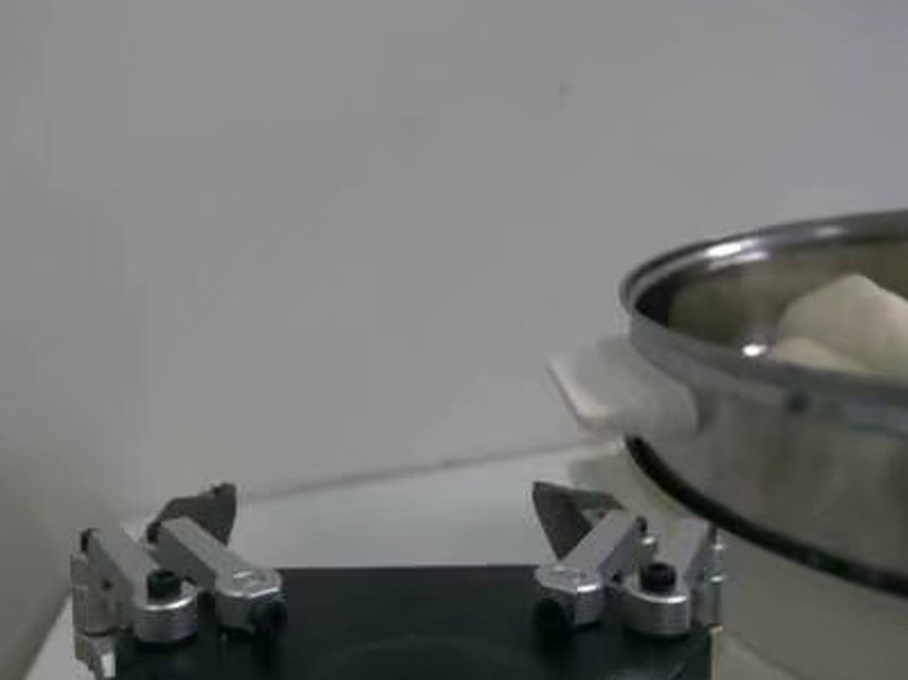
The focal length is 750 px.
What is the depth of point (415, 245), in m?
0.65
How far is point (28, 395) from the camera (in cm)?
66.6
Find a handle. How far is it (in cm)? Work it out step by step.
Position in the image: (626, 400)
Endpoints: (572, 411), (670, 377)
Apparent size = sqrt((670 - 572)^2 + (411 - 377)^2) = 104 px
Actual size ≈ 4.2 cm
Distance from the camera = focal length * actual size / apparent size = 750 * 4.2 / 104 = 30.3 cm
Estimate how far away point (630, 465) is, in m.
0.34
